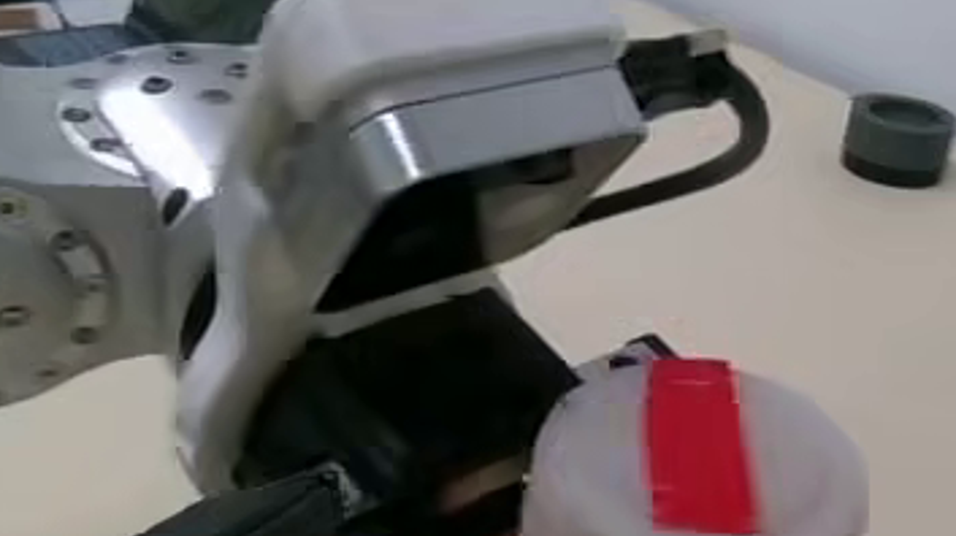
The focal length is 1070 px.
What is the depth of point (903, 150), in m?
0.635
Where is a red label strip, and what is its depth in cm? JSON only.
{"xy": [697, 445], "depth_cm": 12.5}
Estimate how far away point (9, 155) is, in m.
0.187
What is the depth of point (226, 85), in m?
0.215
